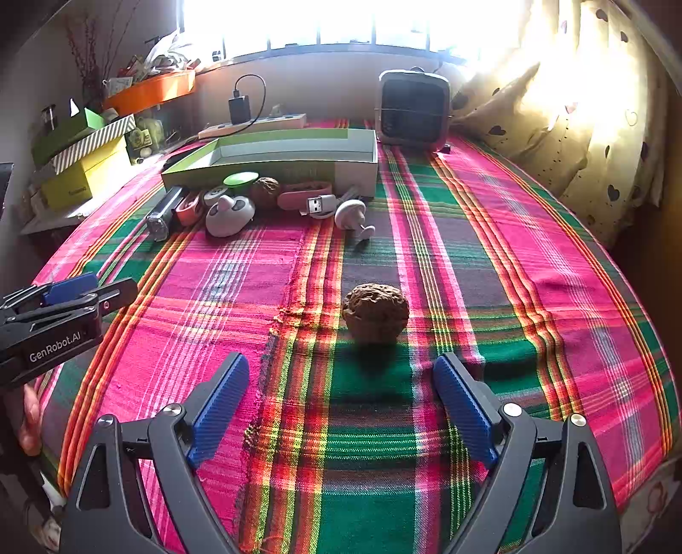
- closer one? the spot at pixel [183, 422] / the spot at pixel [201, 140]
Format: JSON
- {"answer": "spot at pixel [183, 422]"}
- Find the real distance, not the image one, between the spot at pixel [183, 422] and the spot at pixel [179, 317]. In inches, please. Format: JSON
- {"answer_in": 3.7}
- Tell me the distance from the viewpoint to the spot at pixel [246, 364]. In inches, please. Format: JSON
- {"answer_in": 4.3}
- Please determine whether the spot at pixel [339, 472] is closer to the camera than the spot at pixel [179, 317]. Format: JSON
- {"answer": true}
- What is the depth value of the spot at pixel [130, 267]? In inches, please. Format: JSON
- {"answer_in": 6.8}
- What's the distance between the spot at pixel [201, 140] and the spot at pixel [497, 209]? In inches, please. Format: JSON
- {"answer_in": 24.0}
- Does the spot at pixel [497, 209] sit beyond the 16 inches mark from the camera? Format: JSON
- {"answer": false}
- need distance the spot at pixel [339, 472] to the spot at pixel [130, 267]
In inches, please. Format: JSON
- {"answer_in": 8.6}
